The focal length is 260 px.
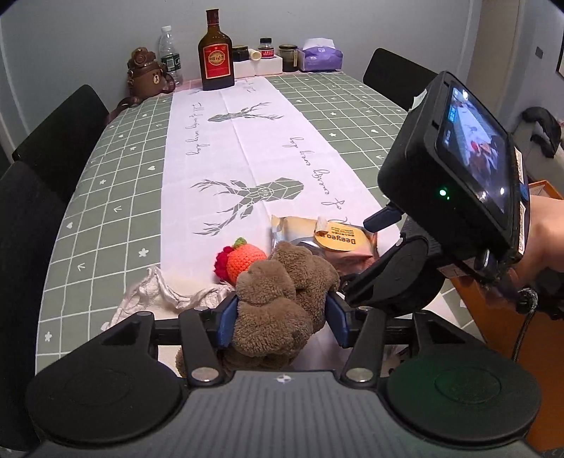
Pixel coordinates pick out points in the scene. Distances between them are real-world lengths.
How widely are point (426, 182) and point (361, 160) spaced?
0.359 m

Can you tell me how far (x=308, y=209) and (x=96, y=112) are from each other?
67.2cm

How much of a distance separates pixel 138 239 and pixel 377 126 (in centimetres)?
50.8

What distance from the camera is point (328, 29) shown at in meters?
0.742

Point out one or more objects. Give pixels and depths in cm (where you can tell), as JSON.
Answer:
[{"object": "brown plush toy", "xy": [282, 299], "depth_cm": 12.8}, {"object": "orange box", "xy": [511, 317]}]

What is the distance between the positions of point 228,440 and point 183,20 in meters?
0.956

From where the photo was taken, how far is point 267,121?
1.665ft

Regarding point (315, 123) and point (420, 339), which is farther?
point (315, 123)

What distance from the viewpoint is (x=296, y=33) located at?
0.731 meters

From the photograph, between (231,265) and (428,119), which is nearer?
(428,119)

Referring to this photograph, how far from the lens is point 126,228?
31.6cm

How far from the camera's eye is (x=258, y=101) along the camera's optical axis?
1.918 ft

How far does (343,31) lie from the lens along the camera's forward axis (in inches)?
29.80

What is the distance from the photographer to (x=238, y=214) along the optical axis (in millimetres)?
335

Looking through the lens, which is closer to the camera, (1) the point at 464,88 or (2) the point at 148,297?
(1) the point at 464,88

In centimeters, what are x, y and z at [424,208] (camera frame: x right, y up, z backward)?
(5.8, 1.1, -9.7)

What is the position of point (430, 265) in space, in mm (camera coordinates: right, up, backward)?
(80, -16, -128)

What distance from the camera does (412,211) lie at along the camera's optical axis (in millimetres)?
102
